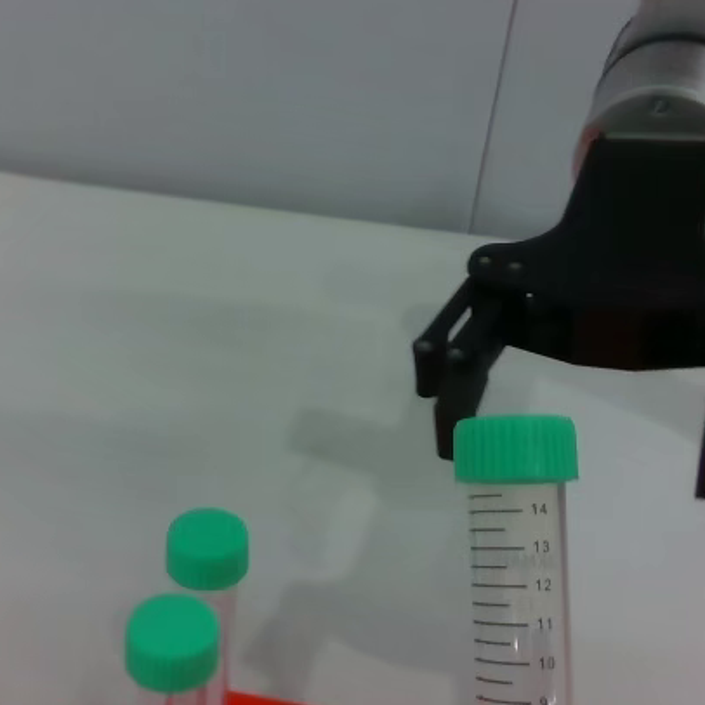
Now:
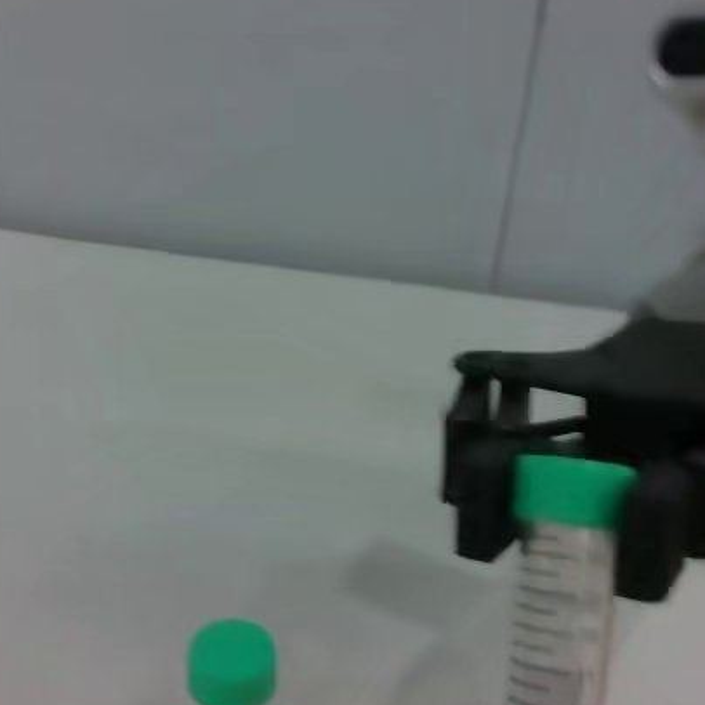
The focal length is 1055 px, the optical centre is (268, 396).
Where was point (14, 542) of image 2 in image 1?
[5, 464]
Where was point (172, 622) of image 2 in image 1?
[157, 537]
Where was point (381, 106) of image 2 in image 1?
[363, 47]
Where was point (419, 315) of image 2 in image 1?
[400, 255]
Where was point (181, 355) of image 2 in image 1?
[166, 291]
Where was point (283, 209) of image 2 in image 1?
[268, 150]
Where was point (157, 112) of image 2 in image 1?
[142, 52]
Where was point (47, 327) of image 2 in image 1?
[35, 264]
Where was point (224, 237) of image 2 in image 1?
[210, 178]
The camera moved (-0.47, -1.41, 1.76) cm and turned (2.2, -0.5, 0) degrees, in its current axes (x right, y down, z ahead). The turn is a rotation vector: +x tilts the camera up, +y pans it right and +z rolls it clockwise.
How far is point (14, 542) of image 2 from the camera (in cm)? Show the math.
Match in image 1: (5, 464)
Lens distortion: small
Corrected for the turn = (5, 464) rotated by (-2.2, 0.5, 0) degrees = (14, 505)
Shift in y = 505 − 542 = -37 px
Pixels from centre = 505 − 396 = 109 px
Depth = (focal length × move down − pixels from centre × move ahead) / shift = (1055 × (-1.41) − 109 × 1.76) / (-37) = (-1487.55 − 191.84) / (-37) = -1679.39 / (-37) = 45.4 cm
